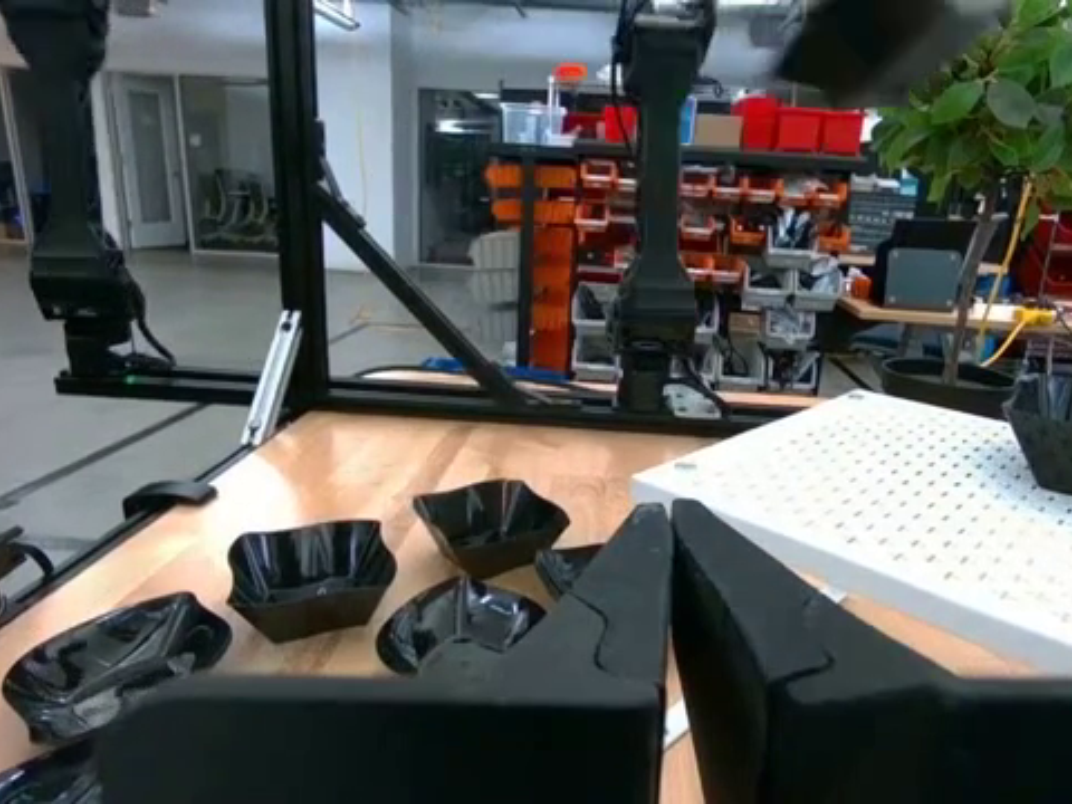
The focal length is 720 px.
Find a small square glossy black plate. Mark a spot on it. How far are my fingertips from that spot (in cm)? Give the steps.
Where the fingertips would meet: at (660, 527), depth: about 10.9 cm
Small square glossy black plate: at (347, 566), depth: about 44.2 cm
Forward = object depth - fingertip depth = 44.2 - 10.9 = 33.3 cm
Right of the fingertips: about -16.1 cm
Down from the fingertips: about 8.1 cm
Total distance = sqrt(forward^2 + right^2 + down^2) = sqrt(33.3^2 + (-16.1)^2 + 8.1^2) = 37.9 cm
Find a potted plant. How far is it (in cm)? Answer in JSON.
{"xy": [1021, 115], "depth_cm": 50.5}
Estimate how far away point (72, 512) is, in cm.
242.2
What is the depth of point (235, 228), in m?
4.791
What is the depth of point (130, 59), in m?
4.443
